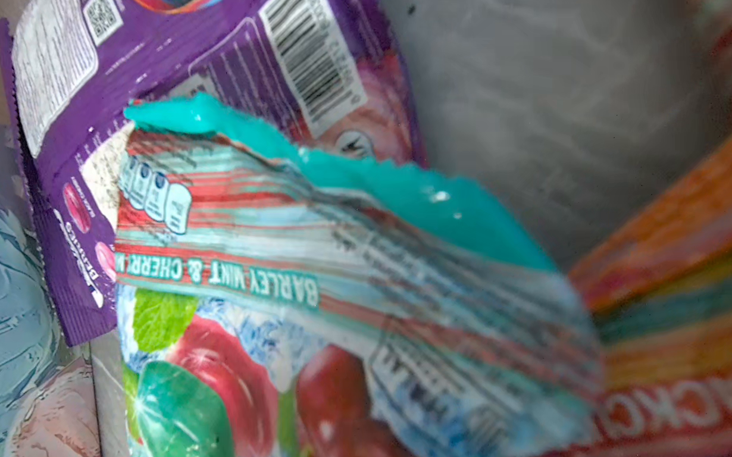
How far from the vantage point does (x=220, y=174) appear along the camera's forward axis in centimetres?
9.6

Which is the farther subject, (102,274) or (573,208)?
(102,274)

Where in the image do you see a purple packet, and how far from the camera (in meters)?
[208, 46], 0.111 meters

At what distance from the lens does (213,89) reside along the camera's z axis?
0.112m

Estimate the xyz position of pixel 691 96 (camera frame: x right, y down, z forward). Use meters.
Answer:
(0.058, -0.022, 0.094)

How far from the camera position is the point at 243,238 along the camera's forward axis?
3.42 inches

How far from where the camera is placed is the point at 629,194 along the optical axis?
0.321ft

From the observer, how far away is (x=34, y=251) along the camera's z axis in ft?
0.483

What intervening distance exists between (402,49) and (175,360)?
9.3 centimetres

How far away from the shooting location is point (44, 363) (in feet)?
0.485

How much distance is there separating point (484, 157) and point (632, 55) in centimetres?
3.0

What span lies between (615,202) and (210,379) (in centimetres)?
9.4

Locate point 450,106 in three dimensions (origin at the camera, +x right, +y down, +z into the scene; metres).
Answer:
(0.019, -0.027, 0.108)

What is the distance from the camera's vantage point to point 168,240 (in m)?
0.099

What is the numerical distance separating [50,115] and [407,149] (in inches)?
4.97

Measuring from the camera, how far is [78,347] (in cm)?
16.8
